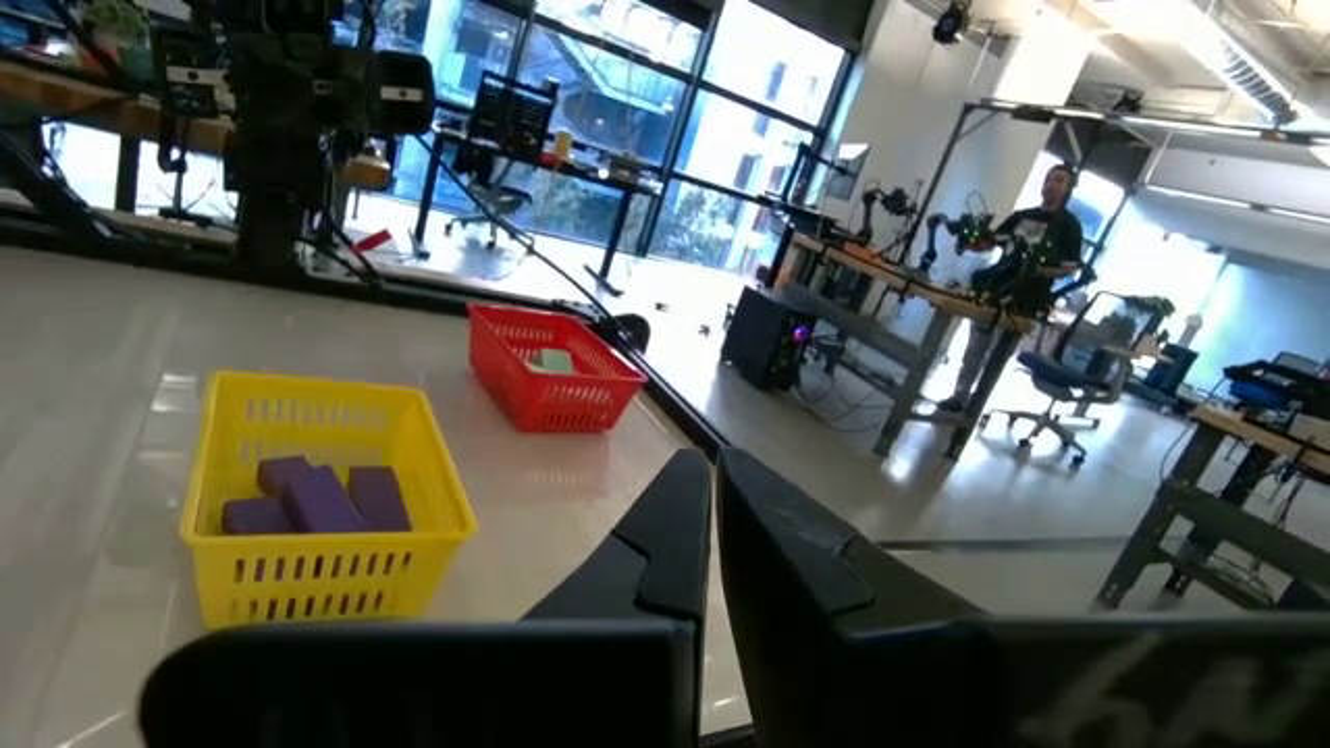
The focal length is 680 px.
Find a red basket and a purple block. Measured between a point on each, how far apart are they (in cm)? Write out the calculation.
Red basket: pixel (547, 402), depth ≈ 52.3 cm
Purple block: pixel (316, 501), depth ≈ 32.7 cm
Difference across the image ≈ 8.9 cm
Depth difference = 52.3 - 32.7 = 19.6 cm
Distance = √(difference across the image² + depth difference²) = √(8.9² + 19.6²) = 21.5 cm
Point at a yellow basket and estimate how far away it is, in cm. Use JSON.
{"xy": [354, 574], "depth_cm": 29.0}
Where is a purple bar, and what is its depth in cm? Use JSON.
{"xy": [252, 516], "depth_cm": 31.6}
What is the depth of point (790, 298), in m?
3.949
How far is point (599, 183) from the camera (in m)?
4.494
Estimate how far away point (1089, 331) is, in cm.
428.5
